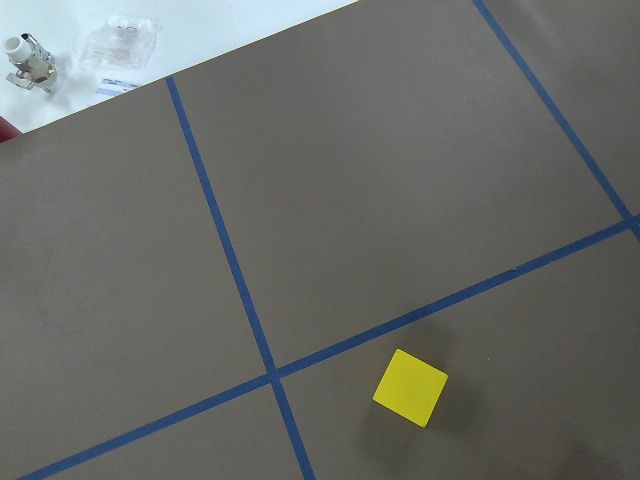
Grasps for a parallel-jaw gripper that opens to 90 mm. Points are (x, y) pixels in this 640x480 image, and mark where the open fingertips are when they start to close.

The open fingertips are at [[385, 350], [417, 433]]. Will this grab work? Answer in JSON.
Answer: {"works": true}

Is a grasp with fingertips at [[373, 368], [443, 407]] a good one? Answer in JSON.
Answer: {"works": true}

